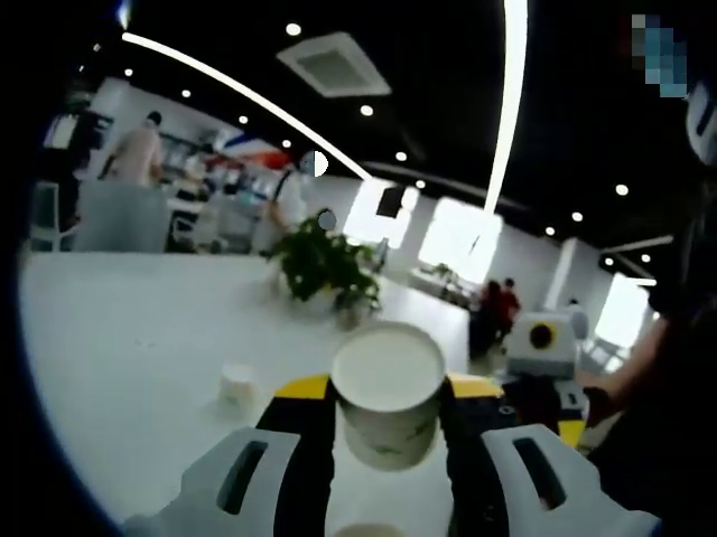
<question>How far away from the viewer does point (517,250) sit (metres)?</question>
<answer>4.50</answer>
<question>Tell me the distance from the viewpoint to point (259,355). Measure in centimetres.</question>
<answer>45</answer>
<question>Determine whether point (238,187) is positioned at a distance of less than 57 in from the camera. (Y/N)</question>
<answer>N</answer>
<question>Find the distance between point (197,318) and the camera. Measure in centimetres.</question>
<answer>46</answer>
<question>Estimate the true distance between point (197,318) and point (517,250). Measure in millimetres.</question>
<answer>5275</answer>
